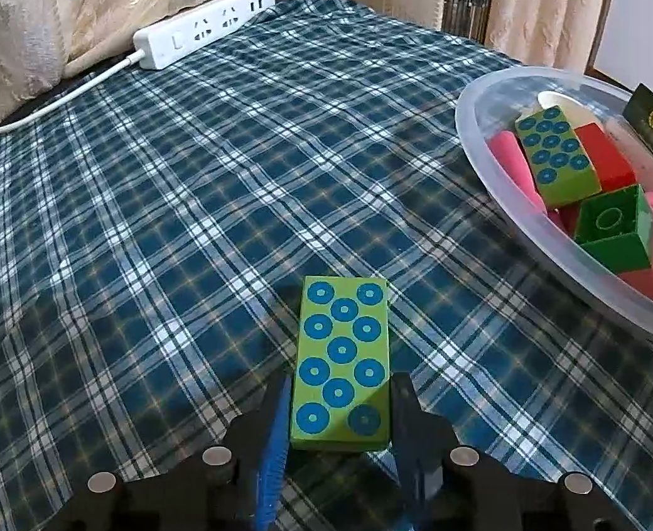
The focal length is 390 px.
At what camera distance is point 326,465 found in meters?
0.11

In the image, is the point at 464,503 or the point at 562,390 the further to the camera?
the point at 562,390

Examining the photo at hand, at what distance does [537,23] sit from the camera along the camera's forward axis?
86.7 centimetres

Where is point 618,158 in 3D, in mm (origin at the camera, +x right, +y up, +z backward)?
(138, 53, -141)

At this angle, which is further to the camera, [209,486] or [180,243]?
[180,243]

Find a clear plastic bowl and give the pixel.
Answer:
[474, 131]

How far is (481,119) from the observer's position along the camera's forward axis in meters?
0.20

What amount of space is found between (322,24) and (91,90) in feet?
0.84

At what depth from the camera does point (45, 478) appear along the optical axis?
0.348 ft

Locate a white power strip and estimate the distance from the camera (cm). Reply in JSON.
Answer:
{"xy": [205, 22], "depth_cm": 33.6}

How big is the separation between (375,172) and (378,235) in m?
0.04

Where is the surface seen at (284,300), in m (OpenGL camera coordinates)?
(-0.017, -0.014, -0.154)

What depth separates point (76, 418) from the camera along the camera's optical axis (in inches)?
4.86

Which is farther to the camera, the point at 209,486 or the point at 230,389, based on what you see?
the point at 230,389

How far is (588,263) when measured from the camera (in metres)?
0.12

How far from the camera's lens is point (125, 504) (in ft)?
0.20

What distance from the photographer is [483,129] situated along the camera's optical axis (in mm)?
198

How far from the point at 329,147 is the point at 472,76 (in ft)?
0.52

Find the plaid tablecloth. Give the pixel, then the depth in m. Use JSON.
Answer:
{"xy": [117, 233], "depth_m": 0.184}

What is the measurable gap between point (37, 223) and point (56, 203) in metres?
0.02
